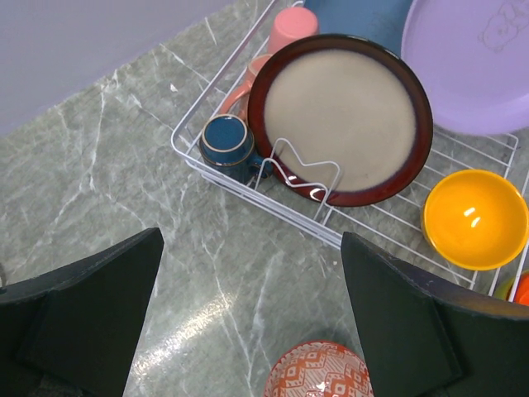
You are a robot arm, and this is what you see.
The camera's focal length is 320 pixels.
If this photo were printed on thin paper, held up to a light and viewed from the back, on which side would the dish rack @ 390,222 be: right or left? left
Pushing the dish rack @ 390,222 rightward: does that bring it nearer the image centre? no
